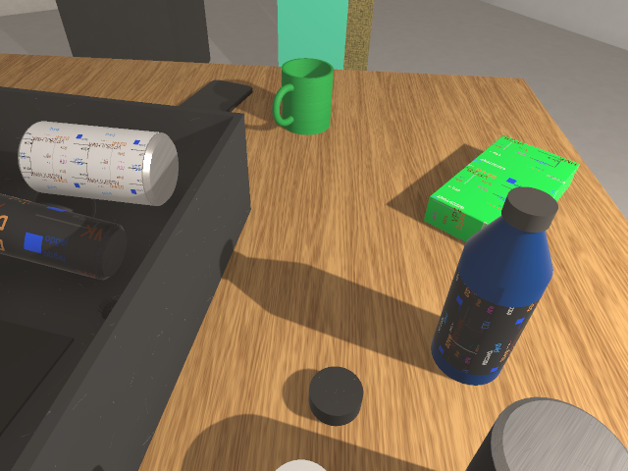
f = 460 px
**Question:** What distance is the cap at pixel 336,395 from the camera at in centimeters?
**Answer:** 34.6

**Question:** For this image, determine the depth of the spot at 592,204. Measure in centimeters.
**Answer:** 56.2

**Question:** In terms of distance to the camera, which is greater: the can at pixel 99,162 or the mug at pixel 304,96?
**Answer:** mug

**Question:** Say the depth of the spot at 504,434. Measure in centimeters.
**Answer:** 21.9

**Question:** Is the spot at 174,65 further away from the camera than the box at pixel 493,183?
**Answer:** yes

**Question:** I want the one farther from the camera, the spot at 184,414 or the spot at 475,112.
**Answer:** spot at 475,112

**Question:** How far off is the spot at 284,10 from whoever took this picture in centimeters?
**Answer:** 173.1

